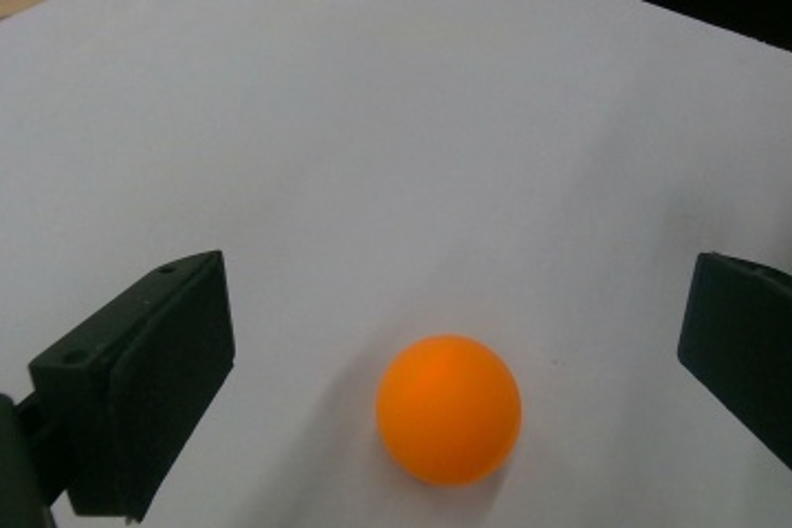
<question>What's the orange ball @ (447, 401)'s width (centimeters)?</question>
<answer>3.8 centimeters</answer>
